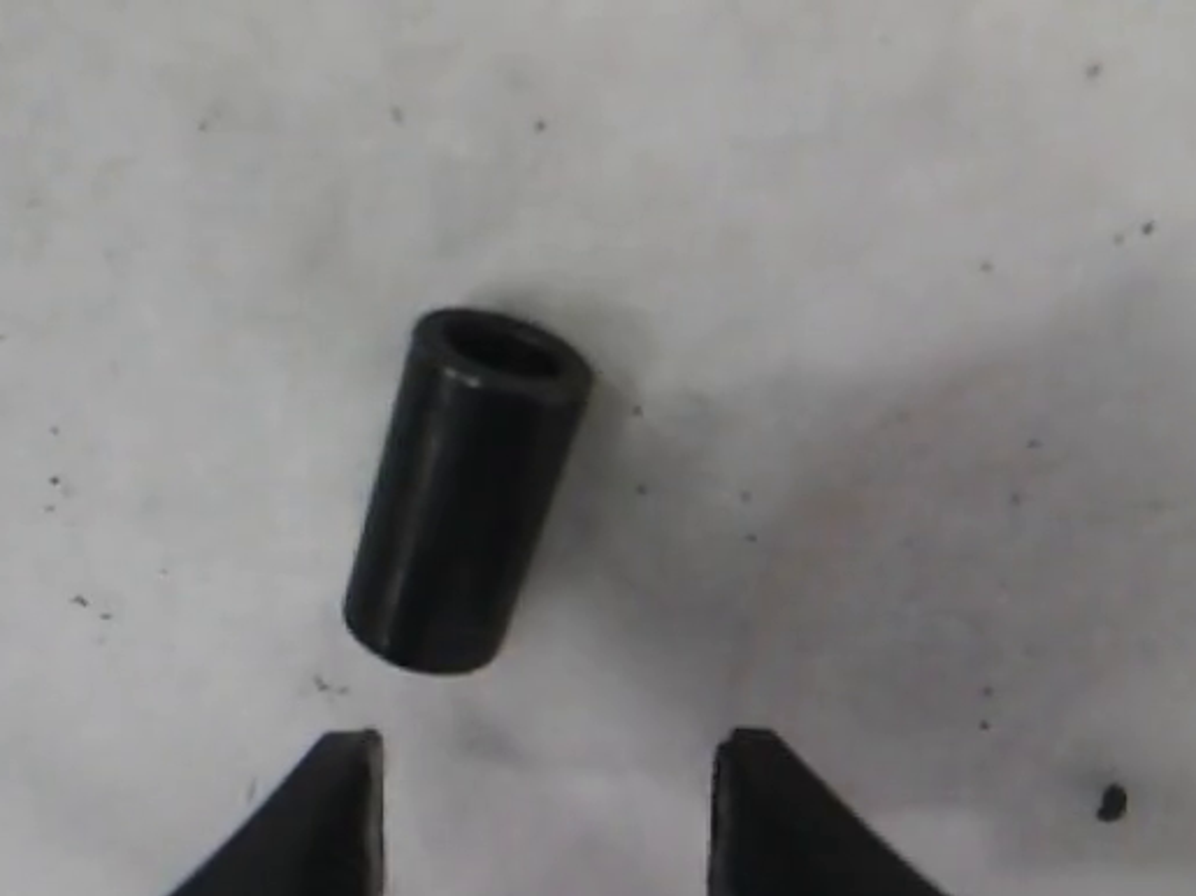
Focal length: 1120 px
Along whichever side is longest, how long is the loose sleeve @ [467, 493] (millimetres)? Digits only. 39
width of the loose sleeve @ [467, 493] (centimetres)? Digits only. 1.8
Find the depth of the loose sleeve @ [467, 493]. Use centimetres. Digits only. 11.1
